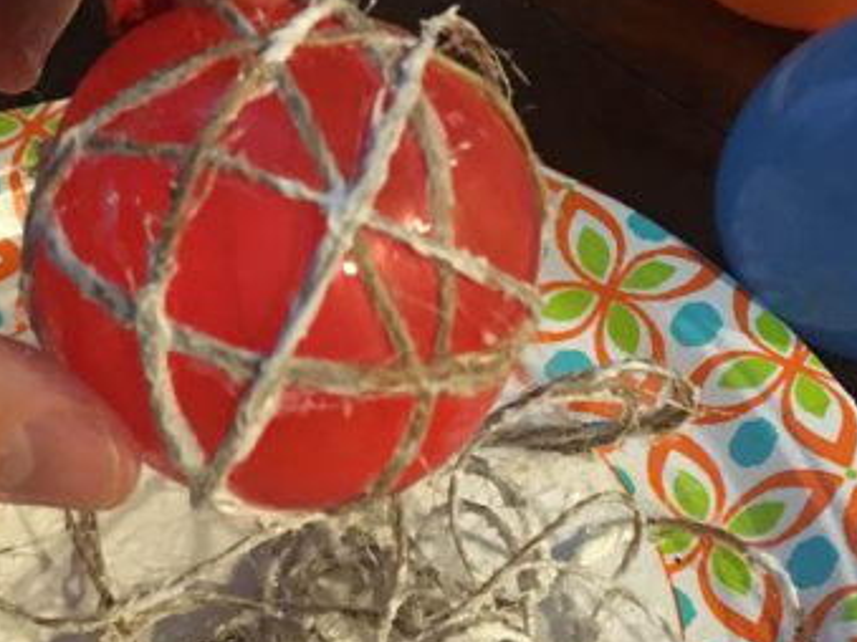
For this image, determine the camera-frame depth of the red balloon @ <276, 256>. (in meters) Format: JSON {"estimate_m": 0.314}
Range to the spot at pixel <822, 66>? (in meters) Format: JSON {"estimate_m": 0.447}
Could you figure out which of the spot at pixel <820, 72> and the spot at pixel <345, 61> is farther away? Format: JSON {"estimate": "spot at pixel <820, 72>"}
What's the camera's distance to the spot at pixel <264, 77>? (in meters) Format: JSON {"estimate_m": 0.316}
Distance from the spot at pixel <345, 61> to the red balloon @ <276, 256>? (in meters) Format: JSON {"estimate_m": 0.031}
